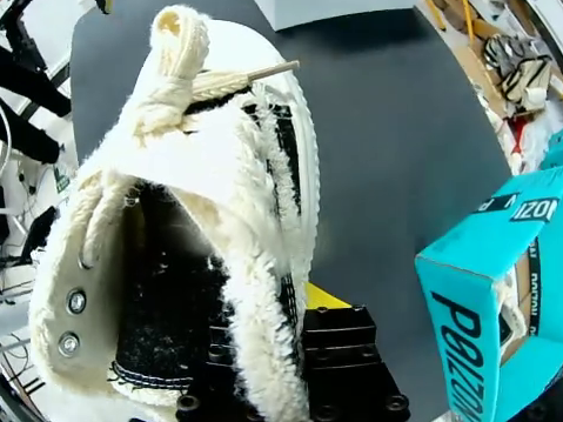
From the camera's viewpoint, the closer of point (354, 29) and point (431, 269) is point (431, 269).
From the camera's viewpoint, the closer of point (396, 280) and point (225, 85) is point (225, 85).
Along the camera's viewing axis, point (393, 195) is 30.7 cm out.
In the real scene, point (431, 25) and point (431, 269) are separated by 44.6 cm, point to point.
